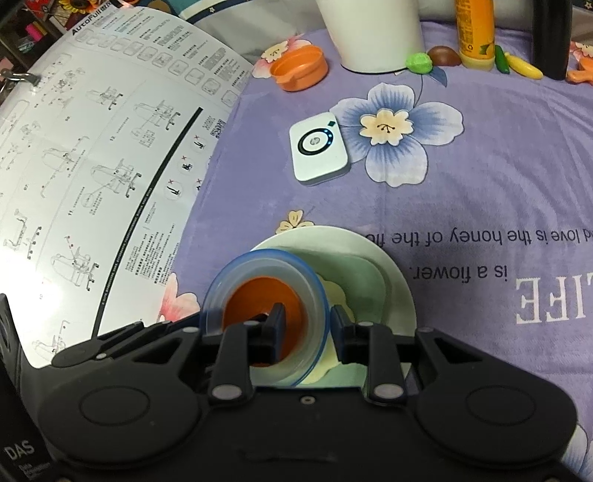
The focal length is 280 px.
Query: Give a pixel on a pale green plate, and its distance along the optical axis in inches.
Result: (382, 267), 8 inches
Query: Depth to the surface at (386, 190), please. [inches] Roughly is fine. Leave out the unit.
Result: 10
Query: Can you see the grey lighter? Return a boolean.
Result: False
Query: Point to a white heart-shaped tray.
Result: Can't see any white heart-shaped tray
